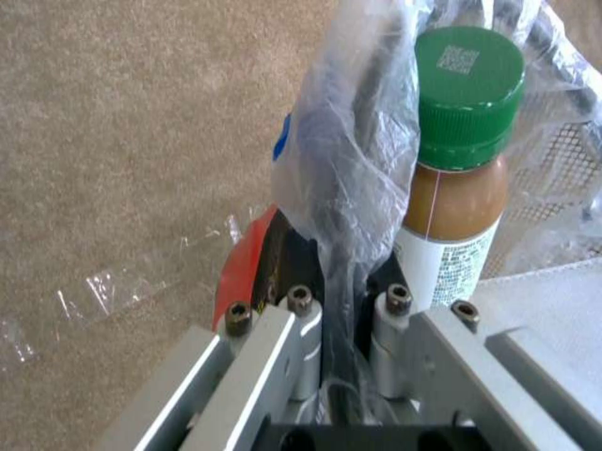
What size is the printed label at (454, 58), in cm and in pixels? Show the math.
True size ~ 1.5 cm
Edge pixels: (441, 55), (473, 63)
Size in pixels = sqrt((473 - 441)**2 + (63 - 55)**2) = 33 px
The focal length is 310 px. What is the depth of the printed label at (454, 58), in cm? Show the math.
Depth = focal length * true size / size in pixels = 310 * 1.5 / 33 = 14.1 cm
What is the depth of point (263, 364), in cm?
7.4
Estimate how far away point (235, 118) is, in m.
0.483
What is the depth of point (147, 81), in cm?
43.6
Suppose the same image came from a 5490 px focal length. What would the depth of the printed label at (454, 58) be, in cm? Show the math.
Depth = focal length * true size / size in pixels = 5490 * 1.5 / 33 = 249.5 cm
